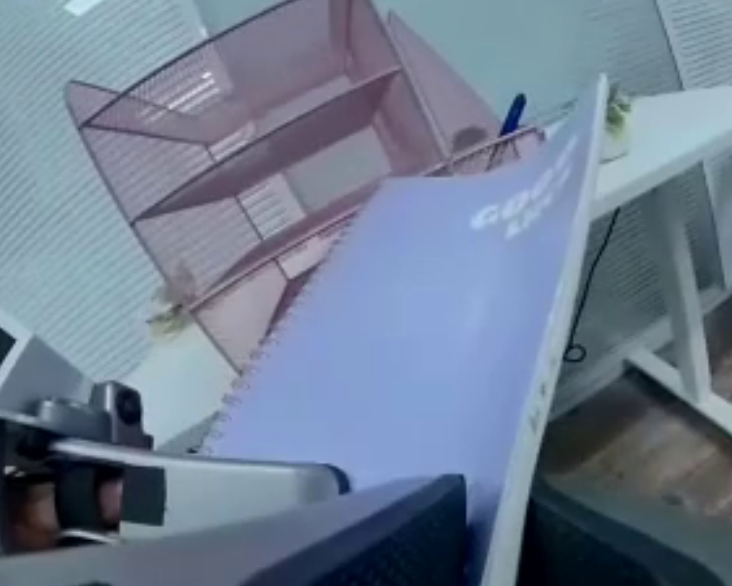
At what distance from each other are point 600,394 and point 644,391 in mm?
139

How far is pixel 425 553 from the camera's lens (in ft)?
0.264

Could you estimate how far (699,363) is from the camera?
661 millimetres

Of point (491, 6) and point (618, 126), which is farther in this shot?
point (491, 6)

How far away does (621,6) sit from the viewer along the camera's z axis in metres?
0.725

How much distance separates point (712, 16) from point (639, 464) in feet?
4.297

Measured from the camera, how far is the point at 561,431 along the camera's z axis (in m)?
1.009

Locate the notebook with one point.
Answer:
(407, 347)

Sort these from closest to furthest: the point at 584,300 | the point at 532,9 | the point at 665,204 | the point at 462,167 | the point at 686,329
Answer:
the point at 462,167, the point at 665,204, the point at 686,329, the point at 532,9, the point at 584,300

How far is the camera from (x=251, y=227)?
603mm

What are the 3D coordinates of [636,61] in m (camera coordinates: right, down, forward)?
(0.664, -0.628, 0.769)

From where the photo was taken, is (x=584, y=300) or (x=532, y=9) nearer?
(x=532, y=9)

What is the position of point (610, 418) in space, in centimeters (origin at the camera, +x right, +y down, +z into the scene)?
(66.6, 36.6, 92.8)

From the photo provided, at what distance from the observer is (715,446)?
649 mm

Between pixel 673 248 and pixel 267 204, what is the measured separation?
2.805ft

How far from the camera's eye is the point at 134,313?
90.6 cm

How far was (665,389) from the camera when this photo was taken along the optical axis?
87.4cm

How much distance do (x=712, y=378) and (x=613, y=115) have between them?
3.089ft

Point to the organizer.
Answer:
(274, 139)
